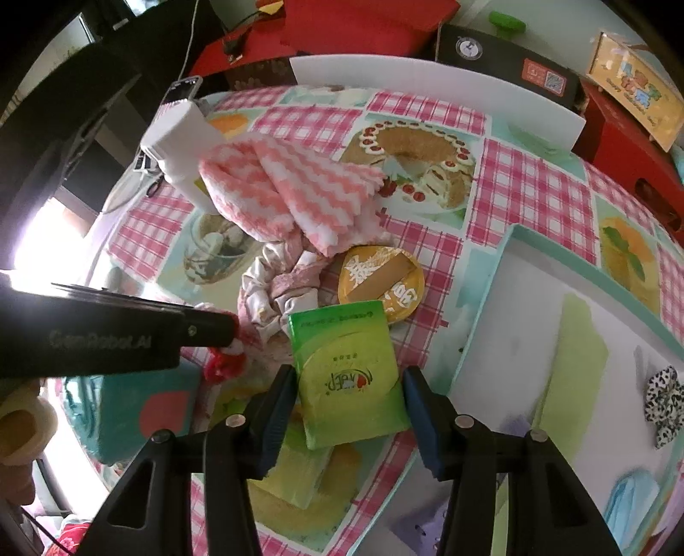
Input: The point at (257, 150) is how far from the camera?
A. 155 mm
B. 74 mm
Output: A
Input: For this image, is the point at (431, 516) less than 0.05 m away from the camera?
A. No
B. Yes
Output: A
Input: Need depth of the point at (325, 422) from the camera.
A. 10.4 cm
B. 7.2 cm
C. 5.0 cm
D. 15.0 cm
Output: A
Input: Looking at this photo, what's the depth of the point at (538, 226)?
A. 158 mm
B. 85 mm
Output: A
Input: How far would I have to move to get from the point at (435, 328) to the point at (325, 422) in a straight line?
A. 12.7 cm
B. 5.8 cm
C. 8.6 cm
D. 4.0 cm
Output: C
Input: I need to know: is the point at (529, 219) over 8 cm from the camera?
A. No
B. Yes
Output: B
